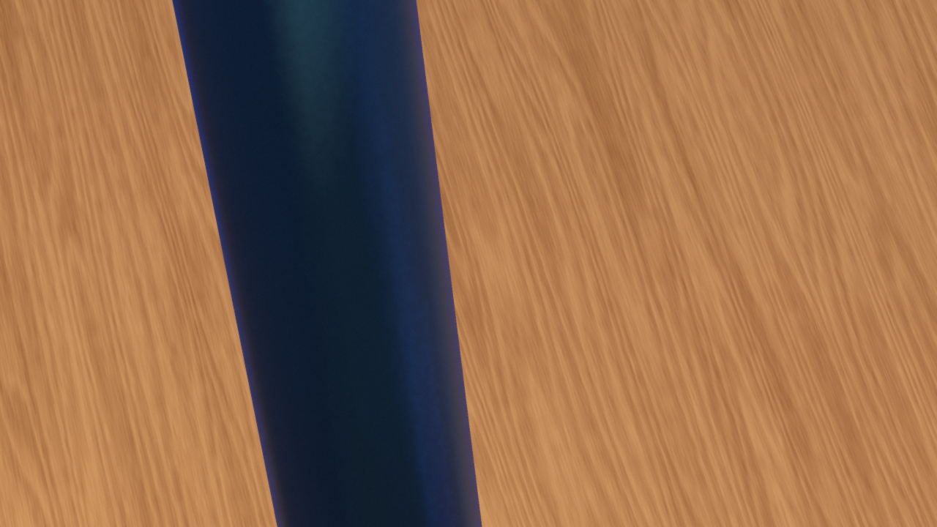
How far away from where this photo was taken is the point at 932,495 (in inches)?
47.01

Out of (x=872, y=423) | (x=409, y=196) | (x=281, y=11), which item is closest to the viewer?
(x=281, y=11)

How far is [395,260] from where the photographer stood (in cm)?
71.4

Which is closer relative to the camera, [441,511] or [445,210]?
[441,511]

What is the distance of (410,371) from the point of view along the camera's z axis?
0.741 metres

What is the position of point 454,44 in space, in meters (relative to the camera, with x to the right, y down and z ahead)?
(-0.005, -0.086, 1.338)

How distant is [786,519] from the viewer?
47.09 inches

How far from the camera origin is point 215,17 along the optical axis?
2.164 feet

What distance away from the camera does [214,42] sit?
0.666 m

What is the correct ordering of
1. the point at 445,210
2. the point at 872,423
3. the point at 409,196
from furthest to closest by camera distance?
the point at 445,210 → the point at 872,423 → the point at 409,196

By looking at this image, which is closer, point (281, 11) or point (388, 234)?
point (281, 11)

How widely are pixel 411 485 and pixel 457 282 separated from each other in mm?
506

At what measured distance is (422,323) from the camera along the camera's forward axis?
73.4cm

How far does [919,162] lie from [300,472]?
0.557 m

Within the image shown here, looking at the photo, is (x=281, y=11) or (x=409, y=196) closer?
(x=281, y=11)

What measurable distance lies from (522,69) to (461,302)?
0.362ft

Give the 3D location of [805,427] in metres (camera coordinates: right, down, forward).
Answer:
(0.120, 0.058, 1.217)

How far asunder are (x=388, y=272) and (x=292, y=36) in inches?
2.96

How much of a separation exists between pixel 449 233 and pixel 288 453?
52.6 cm

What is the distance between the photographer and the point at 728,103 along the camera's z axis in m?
1.304

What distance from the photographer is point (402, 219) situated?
27.86 inches

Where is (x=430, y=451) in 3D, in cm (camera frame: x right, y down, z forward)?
(-0.9, 4.2, 76.5)
